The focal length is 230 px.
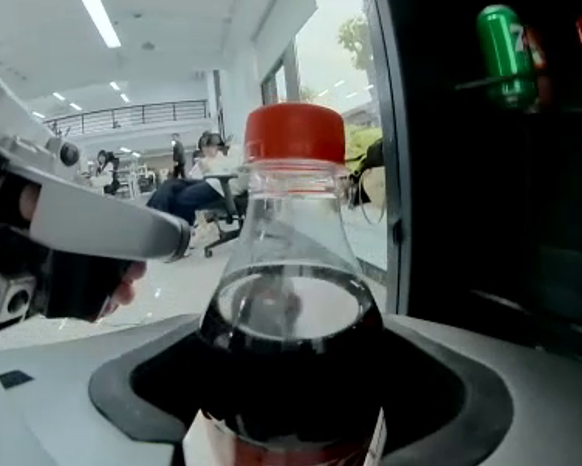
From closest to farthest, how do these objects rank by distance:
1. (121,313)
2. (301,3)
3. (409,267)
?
(409,267), (121,313), (301,3)

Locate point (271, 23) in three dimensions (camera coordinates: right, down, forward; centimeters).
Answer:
(-22.4, -235.1, 202.3)

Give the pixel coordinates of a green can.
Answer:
(505,53)

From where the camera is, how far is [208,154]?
2.559 m

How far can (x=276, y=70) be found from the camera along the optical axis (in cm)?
238.5

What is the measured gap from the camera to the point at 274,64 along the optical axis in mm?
2250

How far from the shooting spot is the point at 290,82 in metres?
2.141

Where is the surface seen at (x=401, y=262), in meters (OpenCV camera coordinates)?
(0.111, 0.032, 0.225)

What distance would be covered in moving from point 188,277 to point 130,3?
3.204 meters

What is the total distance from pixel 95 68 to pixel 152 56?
1.040 m

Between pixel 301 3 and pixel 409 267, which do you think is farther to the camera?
pixel 301 3

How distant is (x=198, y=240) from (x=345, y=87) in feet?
6.133

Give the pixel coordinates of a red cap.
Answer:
[291,133]

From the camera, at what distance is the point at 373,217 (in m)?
1.066

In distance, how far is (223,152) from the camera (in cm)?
265.9

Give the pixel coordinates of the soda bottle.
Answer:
(288, 347)

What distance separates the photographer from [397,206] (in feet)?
0.704

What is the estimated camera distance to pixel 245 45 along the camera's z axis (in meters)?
2.634

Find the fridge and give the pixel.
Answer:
(567, 161)

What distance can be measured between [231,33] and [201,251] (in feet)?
10.718

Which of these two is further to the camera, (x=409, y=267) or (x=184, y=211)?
(x=184, y=211)
